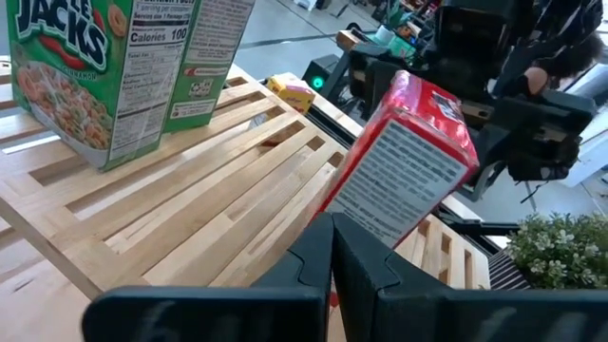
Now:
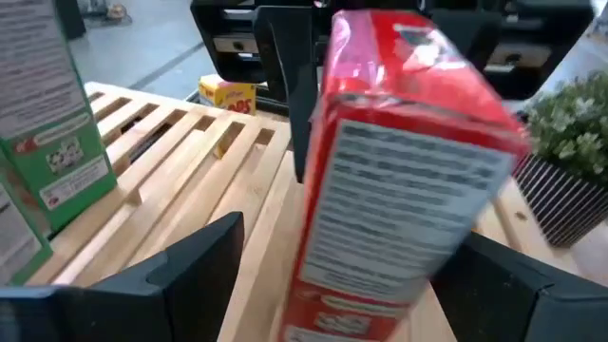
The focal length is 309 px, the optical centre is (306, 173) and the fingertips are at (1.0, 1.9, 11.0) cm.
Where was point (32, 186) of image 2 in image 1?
[174, 98]
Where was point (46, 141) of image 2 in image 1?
[199, 74]
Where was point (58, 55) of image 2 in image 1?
[240, 27]
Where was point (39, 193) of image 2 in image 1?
[173, 104]
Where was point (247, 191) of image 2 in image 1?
[293, 174]
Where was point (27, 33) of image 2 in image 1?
[235, 9]
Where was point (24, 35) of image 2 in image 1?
[233, 9]
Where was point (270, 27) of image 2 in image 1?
[374, 70]
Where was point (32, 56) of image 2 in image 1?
[228, 22]
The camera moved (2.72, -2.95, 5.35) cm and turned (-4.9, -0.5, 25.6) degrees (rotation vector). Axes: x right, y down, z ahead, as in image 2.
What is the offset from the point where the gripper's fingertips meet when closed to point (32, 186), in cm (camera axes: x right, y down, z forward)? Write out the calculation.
In image 1: (174, 98)
Lens distortion: small
Without the rotation = (174, 98) rotated by (4.9, 0.5, -25.6) degrees = (150, 136)
Parallax in x = 150 - 32 = 118 px
Pixels from centre = 150 - 306 = -156 px
Depth = (focal length * move right - pixels from centre * move ahead) / parallax = (309 * 2.72 - (-156) * 5.35) / 118 = (840.48 - (-834.6)) / 118 = 1675.08 / 118 = 14.2 cm
Right of the camera ~ -12.8 cm
Down from the camera ~ 0.6 cm
From the fingertips = (right, down, depth) - fingertips = (-12.8, 0.6, 14.2) - (1.0, 1.9, 11.0) = (-13.8, -1.3, 3.2) cm
Between the fingers? no
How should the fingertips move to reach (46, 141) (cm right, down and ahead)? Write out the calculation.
In image 1: (199, 74)
Lens distortion: small
Without the rotation = (199, 74) rotated by (4.9, 0.5, -25.6) degrees = (161, 103)
Parallax in x = 161 - 46 = 115 px
Pixels from centre = 161 - 306 = -145 px
Depth = (focal length * move right - pixels from centre * move ahead) / parallax = (309 * 2.72 - (-145) * 5.35) / 115 = (840.48 - (-775.75)) / 115 = 1616.23 / 115 = 14.1 cm
Right of the camera ~ -12.1 cm
Down from the camera ~ -1.5 cm
From the fingertips = (right, down, depth) - fingertips = (-12.1, -1.5, 14.1) - (1.0, 1.9, 11.0) = (-13.1, -3.4, 3.1) cm
Between the fingers? no
